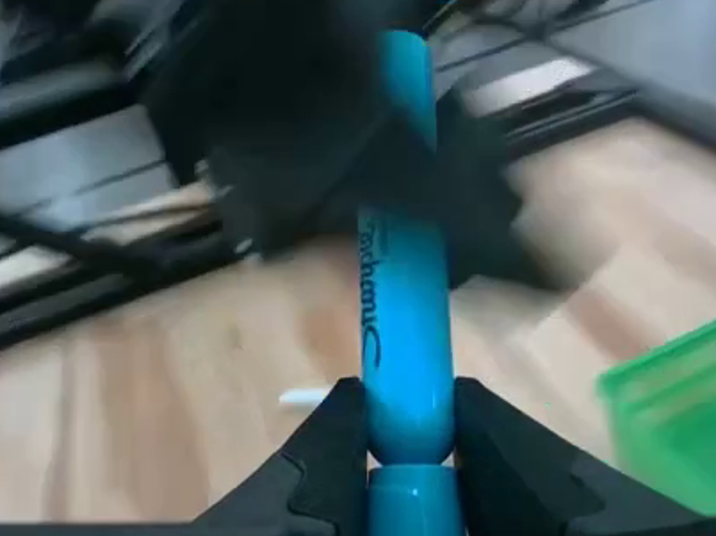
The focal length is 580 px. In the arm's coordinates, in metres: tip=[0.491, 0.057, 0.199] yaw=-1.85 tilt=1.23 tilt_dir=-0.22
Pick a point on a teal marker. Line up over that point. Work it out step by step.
Teal marker: at (403, 259)
Where the gripper would land: (407, 396)
Error right in the picture ≈ 0.002 m
Error up in the picture ≈ 0.014 m
Picture right, in the arm's axes = (cos(yaw), sin(yaw)) = (cos(-1.85), sin(-1.85)) = (-0.276, -0.961)
Picture up, in the arm's axes = (-sin(yaw), cos(yaw)) = (0.961, -0.276)
Move = error right × picture right + error up × picture up = 0.002 × (-0.276, -0.961) + 0.014 × (0.961, -0.276) = (0.013, -0.006) m
New position = tip + move = (0.491, 0.057) + (0.013, -0.006) = (0.504, 0.051) m
Distance to move = √(0.013² + (-0.006)²) = 0.014 m
Lined up to begin with (within 0.02 m)? 0.014 < 0.02, so yes
